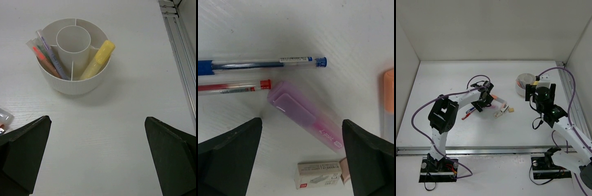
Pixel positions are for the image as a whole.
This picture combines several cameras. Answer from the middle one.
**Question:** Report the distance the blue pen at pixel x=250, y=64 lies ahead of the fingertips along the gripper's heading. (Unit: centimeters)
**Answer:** Roughly 1.5 centimeters.

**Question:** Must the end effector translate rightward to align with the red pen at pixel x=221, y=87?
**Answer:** Nope.

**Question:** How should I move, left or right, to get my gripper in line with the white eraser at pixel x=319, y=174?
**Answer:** I'm going with right.

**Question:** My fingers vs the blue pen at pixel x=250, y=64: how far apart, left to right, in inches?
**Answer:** Probably 1.4 inches to the left.

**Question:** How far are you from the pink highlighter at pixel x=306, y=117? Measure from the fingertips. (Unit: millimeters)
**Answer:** That's about 9 millimeters.

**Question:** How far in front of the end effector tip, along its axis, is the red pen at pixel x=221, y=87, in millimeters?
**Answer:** Roughly 6 millimeters.

